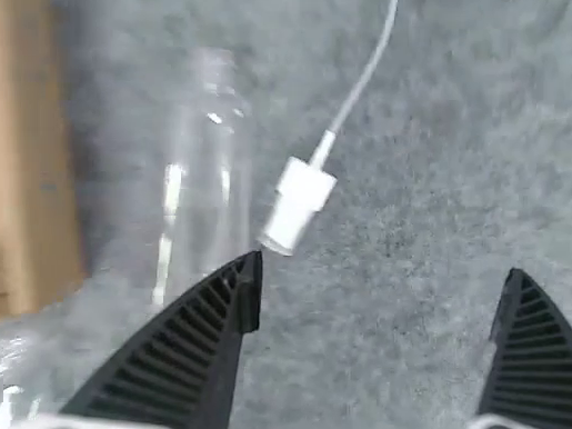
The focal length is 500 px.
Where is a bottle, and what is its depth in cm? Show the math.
Pixel: (199, 178)
Edge pixels: (164, 174), (251, 182)
Span in pixels = √((251 - 164)² + (182 - 174)²) = 87 px
True span ≈ 4.2 cm
Distance = focal length × true span / span in pixels = 500 × 4.2 / 87 = 24.1 cm
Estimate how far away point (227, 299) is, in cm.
11.6
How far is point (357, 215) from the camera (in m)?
0.247
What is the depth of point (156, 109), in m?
0.245
